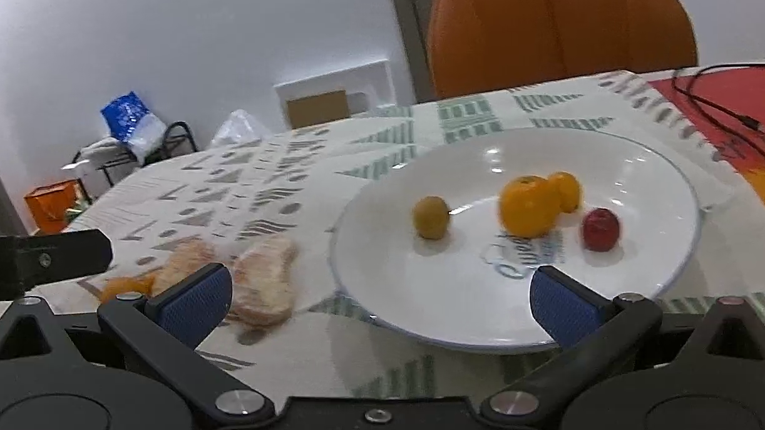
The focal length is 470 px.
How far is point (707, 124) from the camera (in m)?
0.34
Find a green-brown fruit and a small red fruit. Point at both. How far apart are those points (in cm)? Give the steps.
Green-brown fruit: at (431, 217), depth ~ 28.8 cm
Small red fruit: at (600, 230), depth ~ 23.3 cm
Gap in the image plane ~ 8.8 cm
Depth gap = 28.8 - 23.3 = 5.5 cm
Distance = sqrt(gap in the image plane**2 + depth gap**2) = sqrt(8.8**2 + 5.5**2) = 10.4 cm
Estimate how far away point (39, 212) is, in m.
2.11
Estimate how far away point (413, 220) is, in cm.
29.6
